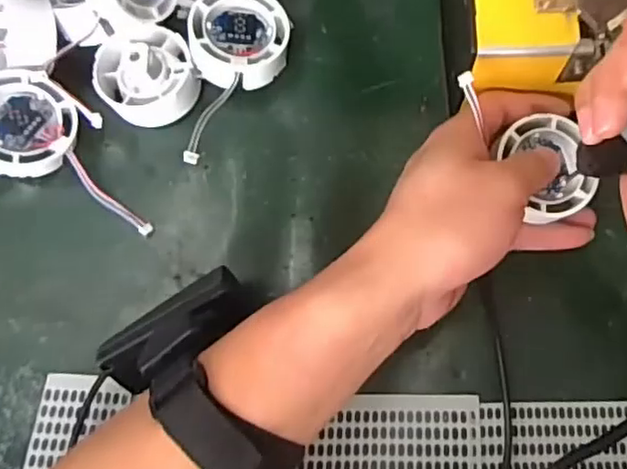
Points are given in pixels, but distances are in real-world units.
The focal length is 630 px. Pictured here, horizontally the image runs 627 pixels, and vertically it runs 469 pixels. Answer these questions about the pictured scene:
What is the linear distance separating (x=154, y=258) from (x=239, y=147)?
0.077m

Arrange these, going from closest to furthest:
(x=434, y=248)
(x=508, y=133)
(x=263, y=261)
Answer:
(x=434, y=248) < (x=508, y=133) < (x=263, y=261)

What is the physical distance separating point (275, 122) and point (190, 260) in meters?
0.091

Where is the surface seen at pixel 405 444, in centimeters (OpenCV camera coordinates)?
(4.7, 10.6, 31.9)

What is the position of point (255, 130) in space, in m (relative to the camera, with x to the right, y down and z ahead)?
(-0.032, -0.060, 0.366)

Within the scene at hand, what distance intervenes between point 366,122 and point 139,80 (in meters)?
0.131

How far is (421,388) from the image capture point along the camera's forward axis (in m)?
0.326

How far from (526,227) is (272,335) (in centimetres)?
15.1

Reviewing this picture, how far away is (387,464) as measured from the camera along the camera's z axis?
31.8cm

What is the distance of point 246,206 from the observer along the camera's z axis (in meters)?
0.355

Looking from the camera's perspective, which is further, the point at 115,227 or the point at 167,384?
the point at 115,227

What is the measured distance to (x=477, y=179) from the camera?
256 mm

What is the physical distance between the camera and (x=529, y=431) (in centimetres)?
31.4

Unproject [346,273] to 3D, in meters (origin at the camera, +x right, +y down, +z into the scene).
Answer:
(0.014, 0.016, 0.261)

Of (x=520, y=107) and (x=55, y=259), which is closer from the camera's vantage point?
(x=520, y=107)

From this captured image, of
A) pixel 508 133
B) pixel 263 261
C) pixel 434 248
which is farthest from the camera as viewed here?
pixel 263 261

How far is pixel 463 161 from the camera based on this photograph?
0.856 ft

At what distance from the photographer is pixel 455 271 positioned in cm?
25.5

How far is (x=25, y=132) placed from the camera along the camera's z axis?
0.354 metres

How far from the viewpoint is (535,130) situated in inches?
12.15

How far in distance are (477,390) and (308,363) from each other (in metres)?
0.110

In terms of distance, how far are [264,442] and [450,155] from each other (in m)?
0.141

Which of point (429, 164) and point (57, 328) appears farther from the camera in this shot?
point (57, 328)
